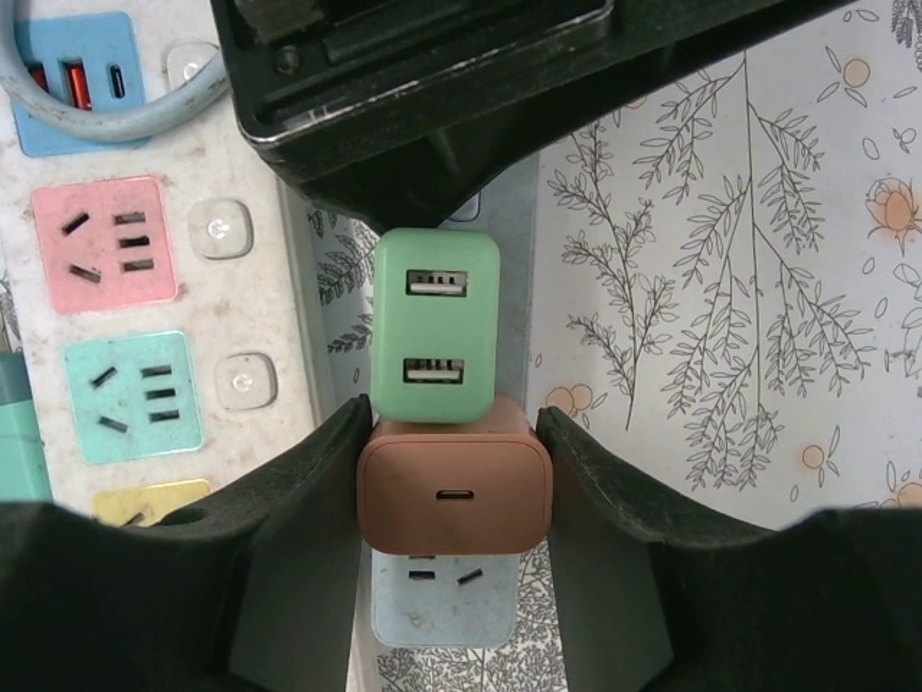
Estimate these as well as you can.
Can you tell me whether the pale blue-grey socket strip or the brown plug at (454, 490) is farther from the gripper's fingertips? The pale blue-grey socket strip.
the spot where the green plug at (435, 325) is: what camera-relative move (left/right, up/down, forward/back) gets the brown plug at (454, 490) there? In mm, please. Left by 4mm, up by 35mm, back by 5mm.
